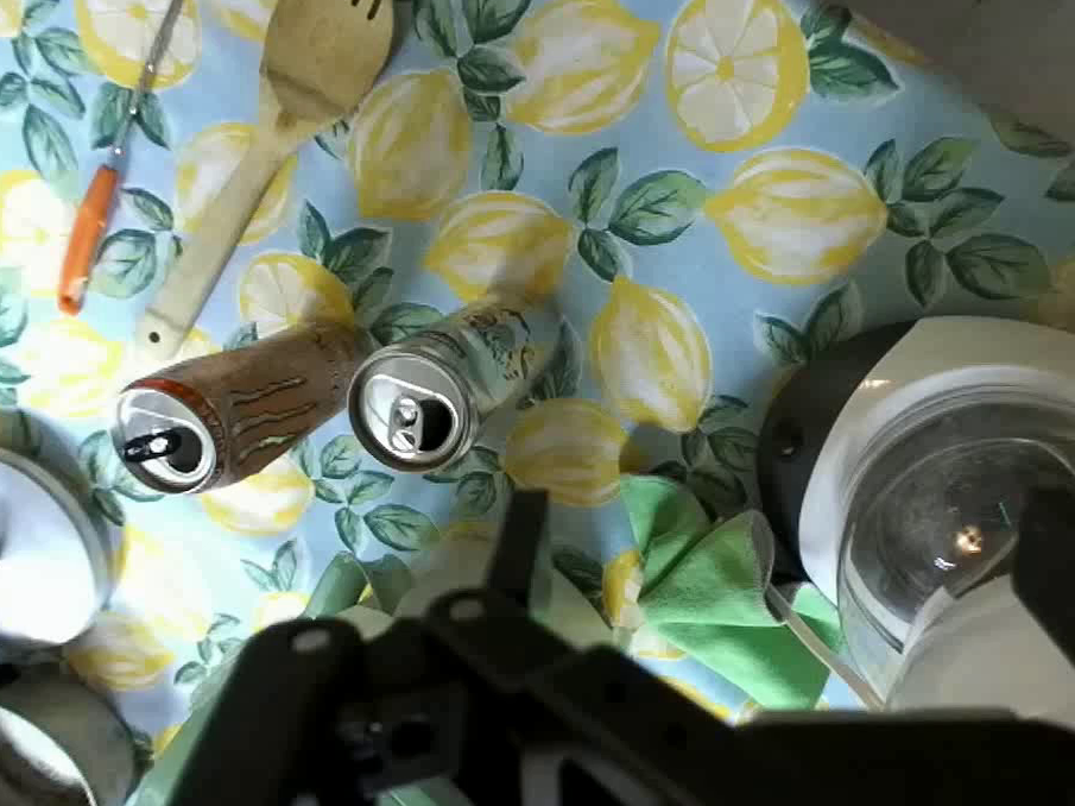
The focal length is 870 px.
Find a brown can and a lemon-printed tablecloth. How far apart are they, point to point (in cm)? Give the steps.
Brown can: pixel (271, 397), depth ≈ 43.3 cm
Lemon-printed tablecloth: pixel (656, 136), depth ≈ 46.1 cm
Gap in the image plane ≈ 23.7 cm
Depth gap = 46.1 − 43.3 = 2.8 cm
Distance = √(gap in the image plane² + depth gap²) = √(23.7² + 2.8²) = 23.9 cm
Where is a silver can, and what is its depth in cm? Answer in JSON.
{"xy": [459, 378], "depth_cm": 36.1}
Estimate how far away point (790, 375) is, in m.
0.487
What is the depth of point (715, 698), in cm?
55.9
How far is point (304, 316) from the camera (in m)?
0.531
